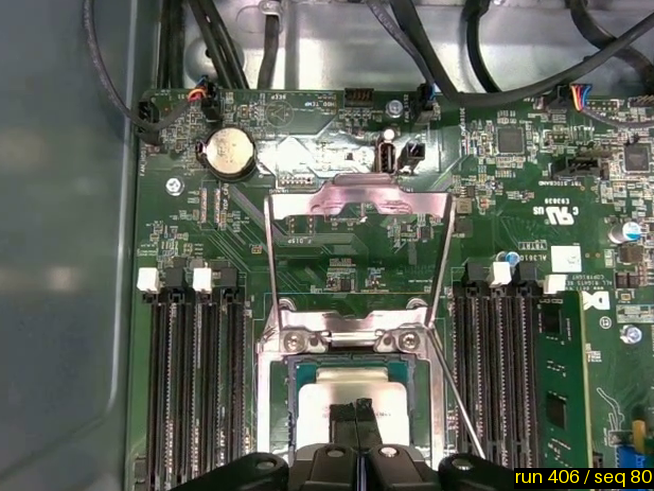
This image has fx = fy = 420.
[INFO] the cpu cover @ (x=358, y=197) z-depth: 12.9 centimetres
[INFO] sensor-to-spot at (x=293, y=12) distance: 20.6 centimetres
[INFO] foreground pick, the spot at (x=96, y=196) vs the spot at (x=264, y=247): The spot at (x=96, y=196)
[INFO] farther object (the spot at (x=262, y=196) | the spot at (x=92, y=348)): The spot at (x=262, y=196)
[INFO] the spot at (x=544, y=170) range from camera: 18.6 centimetres
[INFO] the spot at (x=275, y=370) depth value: 17.0 centimetres
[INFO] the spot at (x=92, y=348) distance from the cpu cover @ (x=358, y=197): 10.8 centimetres
